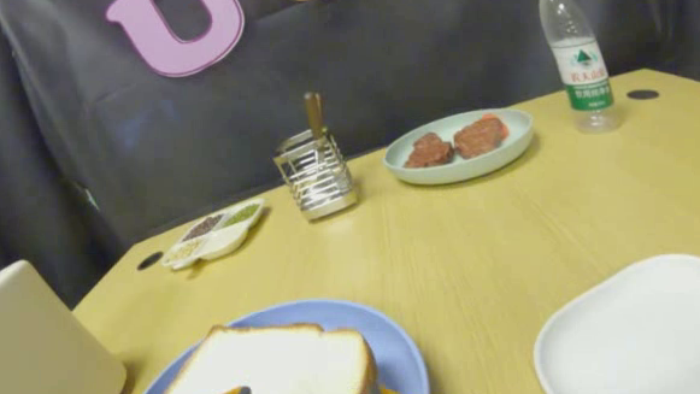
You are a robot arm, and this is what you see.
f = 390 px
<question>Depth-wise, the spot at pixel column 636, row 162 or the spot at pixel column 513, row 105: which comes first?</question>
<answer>the spot at pixel column 636, row 162</answer>
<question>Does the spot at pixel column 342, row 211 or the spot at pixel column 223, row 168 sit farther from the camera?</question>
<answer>the spot at pixel column 223, row 168</answer>
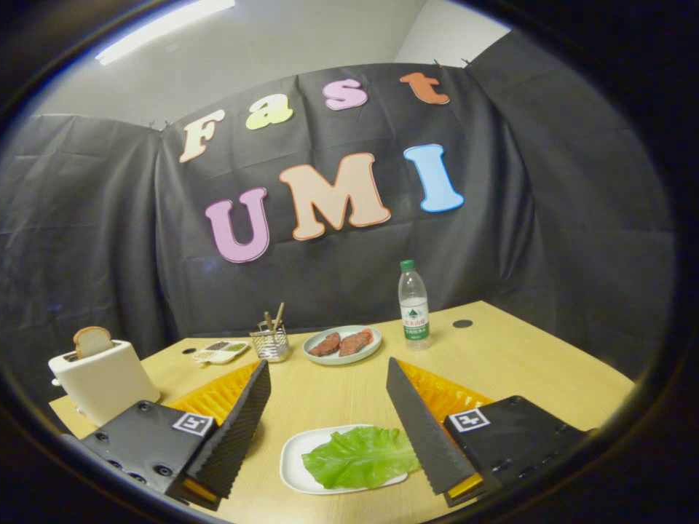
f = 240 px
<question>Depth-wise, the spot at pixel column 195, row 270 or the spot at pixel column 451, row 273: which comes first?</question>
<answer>the spot at pixel column 451, row 273</answer>
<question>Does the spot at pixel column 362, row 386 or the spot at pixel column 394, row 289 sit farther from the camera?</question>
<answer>the spot at pixel column 394, row 289</answer>
